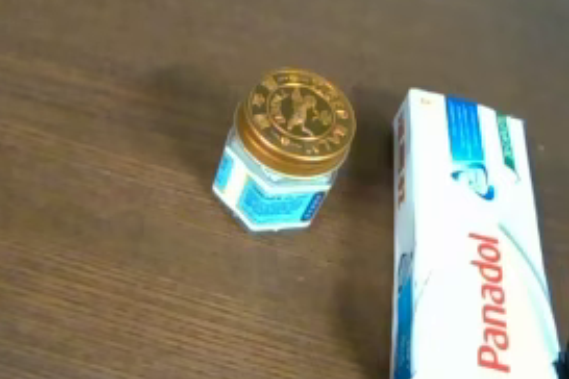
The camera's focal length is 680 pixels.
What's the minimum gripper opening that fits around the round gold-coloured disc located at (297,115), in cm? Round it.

4cm.

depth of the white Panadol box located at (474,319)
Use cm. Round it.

22cm.

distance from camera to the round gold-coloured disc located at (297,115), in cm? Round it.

22cm.

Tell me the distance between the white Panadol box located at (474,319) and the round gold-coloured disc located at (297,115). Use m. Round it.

0.09m.

